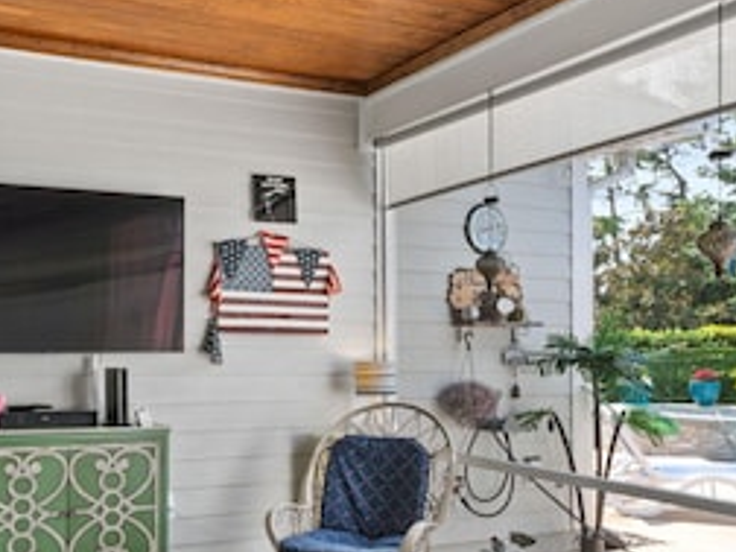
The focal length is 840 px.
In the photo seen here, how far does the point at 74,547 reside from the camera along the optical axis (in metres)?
3.71

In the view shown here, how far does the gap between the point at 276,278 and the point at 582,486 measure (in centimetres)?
189

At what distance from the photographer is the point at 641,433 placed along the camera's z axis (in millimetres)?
5514

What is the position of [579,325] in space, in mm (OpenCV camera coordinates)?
(1321, 337, 5989)

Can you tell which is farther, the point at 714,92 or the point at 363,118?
the point at 363,118

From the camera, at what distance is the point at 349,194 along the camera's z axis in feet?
16.9

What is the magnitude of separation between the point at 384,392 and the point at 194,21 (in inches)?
91.2

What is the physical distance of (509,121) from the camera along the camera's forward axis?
440 cm

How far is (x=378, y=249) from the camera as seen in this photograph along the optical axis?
518 centimetres

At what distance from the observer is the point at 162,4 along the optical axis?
378 centimetres

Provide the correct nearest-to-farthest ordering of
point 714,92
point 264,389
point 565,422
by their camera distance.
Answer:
point 714,92 < point 264,389 < point 565,422

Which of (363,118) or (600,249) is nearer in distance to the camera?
(363,118)

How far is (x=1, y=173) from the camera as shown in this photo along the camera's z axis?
395 cm

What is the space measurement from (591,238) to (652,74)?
242 centimetres

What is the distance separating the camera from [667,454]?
5649mm

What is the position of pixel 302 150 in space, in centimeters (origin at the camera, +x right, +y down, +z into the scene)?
(-42, -73, 497)

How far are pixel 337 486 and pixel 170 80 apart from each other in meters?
2.32

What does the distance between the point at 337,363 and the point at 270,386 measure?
0.46 m

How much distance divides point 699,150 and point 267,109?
7.32 feet

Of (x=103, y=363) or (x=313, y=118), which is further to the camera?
(x=313, y=118)

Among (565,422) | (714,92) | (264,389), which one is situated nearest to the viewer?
(714,92)

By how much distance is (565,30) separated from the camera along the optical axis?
13.1ft

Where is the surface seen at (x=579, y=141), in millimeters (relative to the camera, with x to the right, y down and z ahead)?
(885, -589, 4047)
